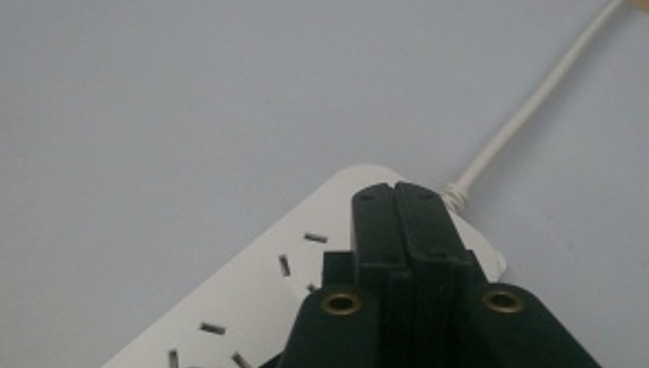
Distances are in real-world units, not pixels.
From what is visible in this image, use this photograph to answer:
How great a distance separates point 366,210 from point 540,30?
0.732ft

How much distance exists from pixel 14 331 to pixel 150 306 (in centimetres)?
4.8

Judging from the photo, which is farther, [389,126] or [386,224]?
[389,126]

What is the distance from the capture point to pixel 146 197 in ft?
0.681

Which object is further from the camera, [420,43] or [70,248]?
[420,43]

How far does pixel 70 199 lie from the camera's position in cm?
20.8

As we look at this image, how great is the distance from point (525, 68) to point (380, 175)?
0.127 metres

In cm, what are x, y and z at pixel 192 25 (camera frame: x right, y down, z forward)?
(-7.4, -8.9, 27.7)

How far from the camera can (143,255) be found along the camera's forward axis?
191mm

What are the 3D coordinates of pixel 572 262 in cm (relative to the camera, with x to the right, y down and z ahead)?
(9.7, 3.0, 18.5)

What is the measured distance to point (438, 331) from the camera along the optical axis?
0.076 meters

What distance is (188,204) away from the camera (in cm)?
20.5

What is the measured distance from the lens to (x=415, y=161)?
21.5cm

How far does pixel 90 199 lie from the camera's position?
208 mm

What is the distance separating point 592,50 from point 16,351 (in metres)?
0.295

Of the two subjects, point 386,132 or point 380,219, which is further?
point 386,132

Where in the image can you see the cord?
(549, 83)

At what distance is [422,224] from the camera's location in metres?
0.087
